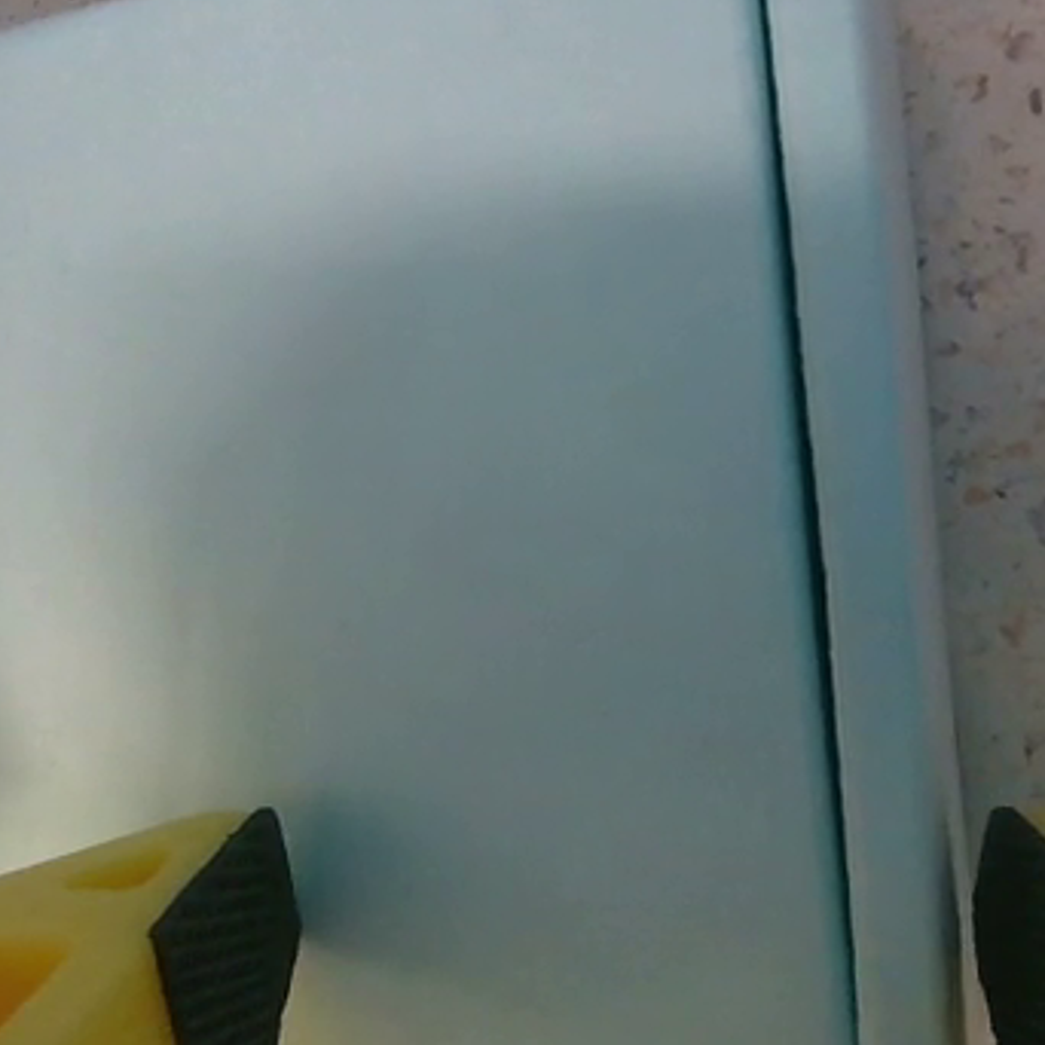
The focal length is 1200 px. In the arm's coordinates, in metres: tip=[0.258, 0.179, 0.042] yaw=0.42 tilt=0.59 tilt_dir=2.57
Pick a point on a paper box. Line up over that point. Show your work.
Paper box: at (334, 417)
Spot straight below the gripper: (633, 872)
Error right in the image ~ -0.021 m
Error up in the image ~ 0.036 m
Image right, in the arm's axes = (cos(yaw), sin(yaw)) = (cos(0.42), sin(0.42)) = (0.913, 0.408)
Image up, in the arm's axes = (-sin(yaw), cos(yaw)) = (-0.408, 0.913)
Move = error right * image right + error up * image up = -0.021 * (0.913, 0.408) + 0.036 * (-0.408, 0.913) = (-0.034, 0.024) m
Goal = tip + move = (0.258, 0.179) + (-0.034, 0.024) = (0.224, 0.203) m
Length of the move = sqrt((-0.034)**2 + 0.024**2) = 0.042 m
Lined up to begin with (within 0.02 m)? 0.042 >= 0.02, so no
